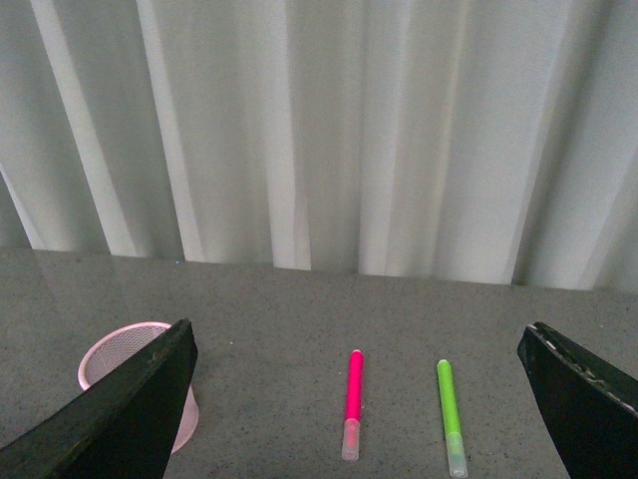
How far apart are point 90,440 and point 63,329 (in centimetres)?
56.5

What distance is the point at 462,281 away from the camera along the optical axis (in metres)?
0.616

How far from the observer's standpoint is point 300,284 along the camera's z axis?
61.2 centimetres

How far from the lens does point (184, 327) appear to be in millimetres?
95

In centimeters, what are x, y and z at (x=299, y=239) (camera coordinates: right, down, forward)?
(-3.1, -0.7, 63.1)

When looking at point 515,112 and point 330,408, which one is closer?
point 330,408

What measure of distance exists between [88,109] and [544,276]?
72.3 centimetres

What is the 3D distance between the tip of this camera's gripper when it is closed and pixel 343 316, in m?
0.452

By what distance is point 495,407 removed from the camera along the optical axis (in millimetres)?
412

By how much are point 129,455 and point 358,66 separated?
53.0cm

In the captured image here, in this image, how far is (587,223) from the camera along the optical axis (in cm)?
54.0

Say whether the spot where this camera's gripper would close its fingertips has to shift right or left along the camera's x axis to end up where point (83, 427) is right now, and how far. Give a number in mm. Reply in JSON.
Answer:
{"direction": "left", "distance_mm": 47}

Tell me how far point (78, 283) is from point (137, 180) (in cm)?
18.7

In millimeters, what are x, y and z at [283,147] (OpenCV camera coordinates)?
(-50, -135, 553)

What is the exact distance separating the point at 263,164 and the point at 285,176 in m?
0.050

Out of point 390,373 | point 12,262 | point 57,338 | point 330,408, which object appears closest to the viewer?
point 330,408

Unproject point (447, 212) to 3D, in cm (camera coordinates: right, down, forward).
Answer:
(19.2, -4.9, 59.5)

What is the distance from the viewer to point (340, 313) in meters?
0.549

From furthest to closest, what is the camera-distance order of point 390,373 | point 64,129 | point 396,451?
point 64,129 → point 390,373 → point 396,451

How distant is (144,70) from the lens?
0.556m

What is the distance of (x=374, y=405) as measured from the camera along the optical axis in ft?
1.374

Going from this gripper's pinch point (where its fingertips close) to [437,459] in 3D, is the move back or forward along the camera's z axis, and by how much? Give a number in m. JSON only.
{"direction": "forward", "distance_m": 0.264}

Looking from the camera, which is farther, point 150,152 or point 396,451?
point 150,152

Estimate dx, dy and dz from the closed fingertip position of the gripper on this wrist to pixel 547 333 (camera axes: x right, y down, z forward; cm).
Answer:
(4.5, -0.2, -1.0)

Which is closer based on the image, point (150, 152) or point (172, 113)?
point (172, 113)

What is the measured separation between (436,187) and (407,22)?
0.746ft

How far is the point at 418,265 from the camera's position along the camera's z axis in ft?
2.144
